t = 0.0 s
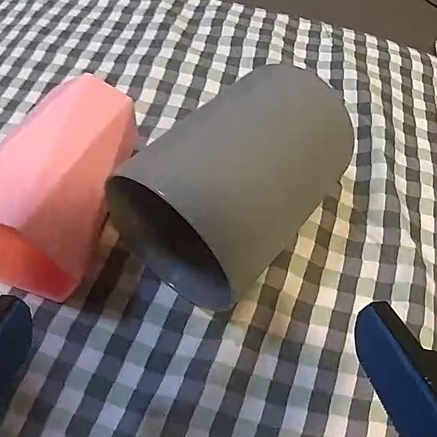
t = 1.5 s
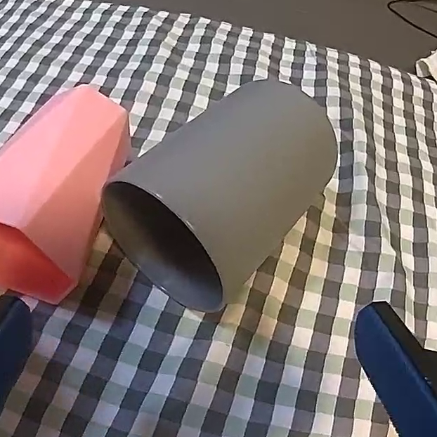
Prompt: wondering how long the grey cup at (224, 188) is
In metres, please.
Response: Around 0.116 m.

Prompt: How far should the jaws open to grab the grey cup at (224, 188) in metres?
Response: Around 0.065 m.

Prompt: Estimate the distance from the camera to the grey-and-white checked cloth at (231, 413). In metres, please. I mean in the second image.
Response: Around 0.166 m.

